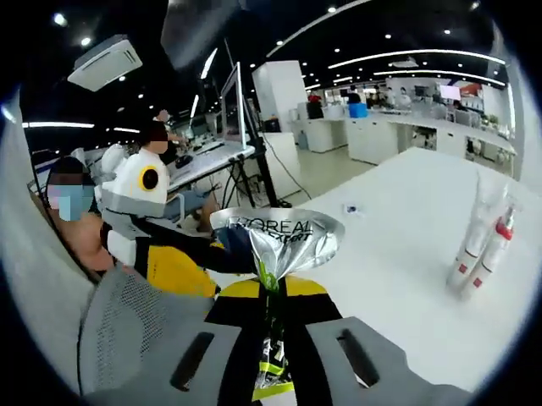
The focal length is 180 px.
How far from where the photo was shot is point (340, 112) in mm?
2988

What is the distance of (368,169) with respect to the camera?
8.009ft

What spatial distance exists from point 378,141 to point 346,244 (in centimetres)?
264.0

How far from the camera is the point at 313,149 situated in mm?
3845

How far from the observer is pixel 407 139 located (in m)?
2.42

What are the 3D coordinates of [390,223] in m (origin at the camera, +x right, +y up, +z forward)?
(0.272, -0.056, 0.345)

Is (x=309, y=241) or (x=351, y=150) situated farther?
(x=351, y=150)

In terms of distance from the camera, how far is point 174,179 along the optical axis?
1.488 feet

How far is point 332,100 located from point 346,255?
236.09 inches

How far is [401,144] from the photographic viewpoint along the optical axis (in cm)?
236.1

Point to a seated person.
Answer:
(72, 220)

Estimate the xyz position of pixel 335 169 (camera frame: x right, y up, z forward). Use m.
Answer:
(1.008, 0.478, 2.703)

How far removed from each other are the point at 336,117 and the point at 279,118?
5.906 ft

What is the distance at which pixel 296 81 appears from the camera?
403.9 centimetres

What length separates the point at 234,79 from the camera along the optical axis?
1.326ft

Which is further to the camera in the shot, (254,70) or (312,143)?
(254,70)

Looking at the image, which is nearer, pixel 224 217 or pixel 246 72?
pixel 224 217

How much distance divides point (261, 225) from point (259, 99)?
213.86 inches
